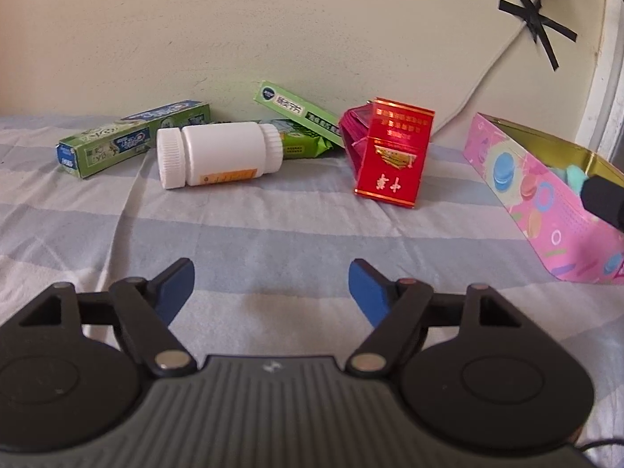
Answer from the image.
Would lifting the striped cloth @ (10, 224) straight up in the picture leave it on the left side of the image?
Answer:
Yes.
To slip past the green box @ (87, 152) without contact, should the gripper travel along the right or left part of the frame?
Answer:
Right.
